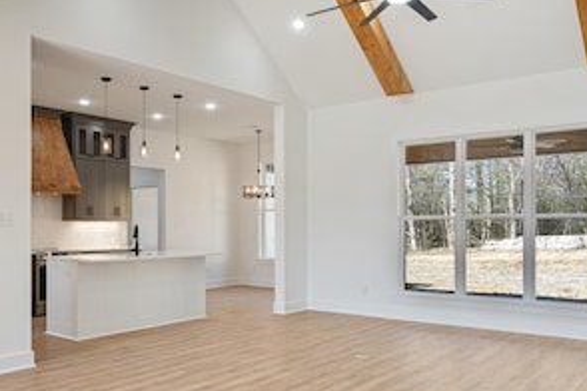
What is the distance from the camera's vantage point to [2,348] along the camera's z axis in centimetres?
453

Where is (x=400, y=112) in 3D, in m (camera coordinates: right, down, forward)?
(1.35, -1.07, 8.01)

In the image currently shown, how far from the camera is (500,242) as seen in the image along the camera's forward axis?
7.29 m

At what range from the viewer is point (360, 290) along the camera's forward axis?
8.15m

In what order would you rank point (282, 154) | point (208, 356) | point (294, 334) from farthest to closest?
point (282, 154), point (294, 334), point (208, 356)

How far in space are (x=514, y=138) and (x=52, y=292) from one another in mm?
5653

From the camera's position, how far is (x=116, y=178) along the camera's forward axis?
9093 mm

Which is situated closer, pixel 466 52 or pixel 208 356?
pixel 208 356

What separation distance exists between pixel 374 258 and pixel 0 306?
4.95 meters

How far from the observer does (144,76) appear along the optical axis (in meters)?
6.42

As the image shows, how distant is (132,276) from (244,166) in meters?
6.06

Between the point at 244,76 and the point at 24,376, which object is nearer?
the point at 24,376

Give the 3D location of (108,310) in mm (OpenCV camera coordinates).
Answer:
(-2094, 1295, 6285)

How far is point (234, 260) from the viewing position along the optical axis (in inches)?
484

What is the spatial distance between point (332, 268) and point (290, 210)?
1030mm

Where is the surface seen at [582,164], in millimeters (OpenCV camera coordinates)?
(3097, -315, 6865)

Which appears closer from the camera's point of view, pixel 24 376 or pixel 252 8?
pixel 24 376

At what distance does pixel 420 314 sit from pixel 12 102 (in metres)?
5.45

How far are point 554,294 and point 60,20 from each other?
5939 millimetres

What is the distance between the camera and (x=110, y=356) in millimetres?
5196

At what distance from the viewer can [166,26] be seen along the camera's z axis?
20.5 ft

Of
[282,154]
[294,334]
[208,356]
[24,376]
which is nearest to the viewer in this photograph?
[24,376]

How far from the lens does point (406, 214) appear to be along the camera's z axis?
7.92m
